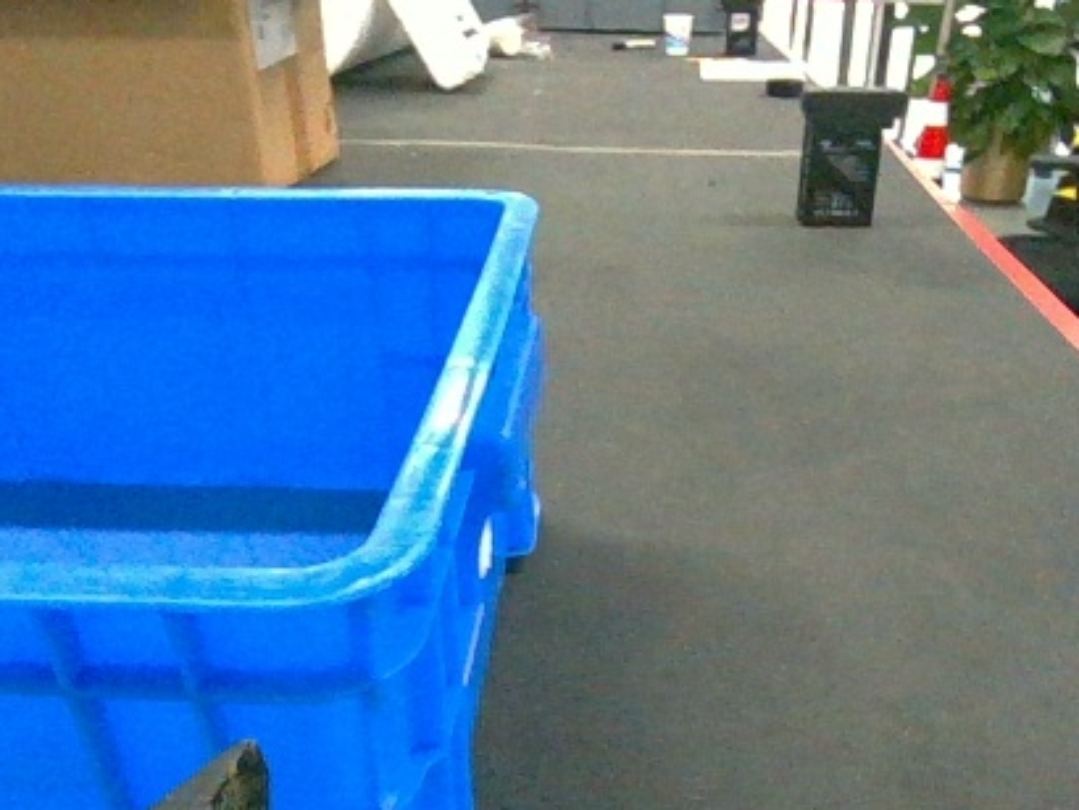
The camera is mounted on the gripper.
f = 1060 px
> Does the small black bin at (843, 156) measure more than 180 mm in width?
Nope.
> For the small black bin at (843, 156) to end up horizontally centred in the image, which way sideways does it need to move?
Left.
